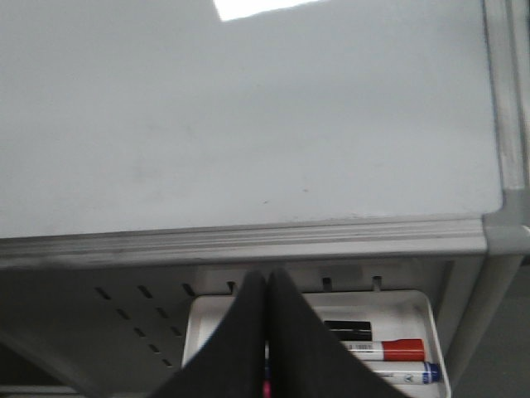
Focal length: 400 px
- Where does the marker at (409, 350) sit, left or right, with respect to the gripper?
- right
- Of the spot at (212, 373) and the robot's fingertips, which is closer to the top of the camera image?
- the robot's fingertips
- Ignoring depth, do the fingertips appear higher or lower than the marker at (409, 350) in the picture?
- higher
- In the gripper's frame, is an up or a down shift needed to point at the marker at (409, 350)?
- down
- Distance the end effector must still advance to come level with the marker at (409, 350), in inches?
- about 6.0 inches
